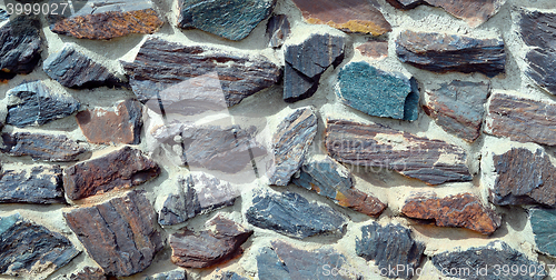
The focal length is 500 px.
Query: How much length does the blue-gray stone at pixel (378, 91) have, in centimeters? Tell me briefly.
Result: Somewhere around 17.3 centimetres.
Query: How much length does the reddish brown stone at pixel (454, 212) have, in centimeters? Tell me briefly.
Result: Somewhere around 20.1 centimetres.
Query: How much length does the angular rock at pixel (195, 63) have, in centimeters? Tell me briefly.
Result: Somewhere around 31.8 centimetres.
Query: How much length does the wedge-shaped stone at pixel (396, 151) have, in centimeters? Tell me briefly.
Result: Somewhere around 30.4 centimetres.
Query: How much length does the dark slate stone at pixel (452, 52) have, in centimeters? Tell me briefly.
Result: Somewhere around 22.2 centimetres.
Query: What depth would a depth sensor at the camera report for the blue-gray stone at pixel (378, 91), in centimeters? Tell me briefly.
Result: Somewhere near 101.7 centimetres.
